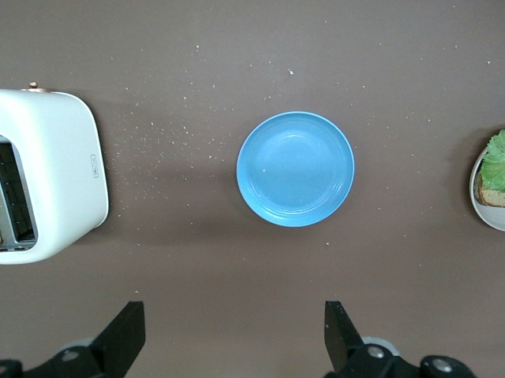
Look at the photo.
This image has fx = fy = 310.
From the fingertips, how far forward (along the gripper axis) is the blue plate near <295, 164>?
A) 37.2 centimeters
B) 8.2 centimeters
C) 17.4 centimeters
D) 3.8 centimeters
A
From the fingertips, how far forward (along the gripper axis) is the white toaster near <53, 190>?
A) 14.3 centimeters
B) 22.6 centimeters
B
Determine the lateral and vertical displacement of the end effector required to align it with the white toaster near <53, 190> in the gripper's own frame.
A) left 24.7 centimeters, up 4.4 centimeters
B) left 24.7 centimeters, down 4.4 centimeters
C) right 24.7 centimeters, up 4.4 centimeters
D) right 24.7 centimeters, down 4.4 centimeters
A
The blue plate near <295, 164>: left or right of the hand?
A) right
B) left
A
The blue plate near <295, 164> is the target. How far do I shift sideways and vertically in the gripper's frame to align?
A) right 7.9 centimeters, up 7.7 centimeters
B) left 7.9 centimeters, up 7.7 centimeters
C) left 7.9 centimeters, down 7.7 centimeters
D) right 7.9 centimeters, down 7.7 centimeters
A
